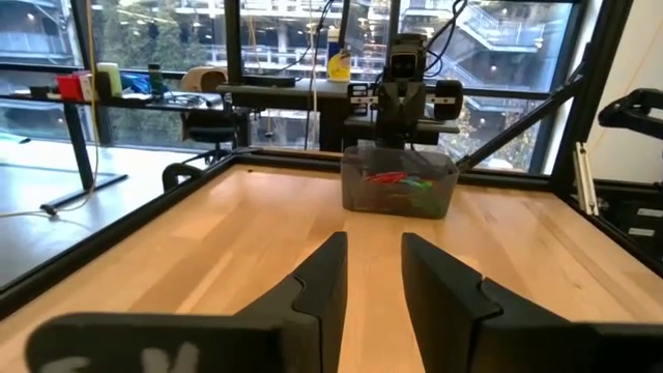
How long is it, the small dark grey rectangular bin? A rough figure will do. about 18 cm
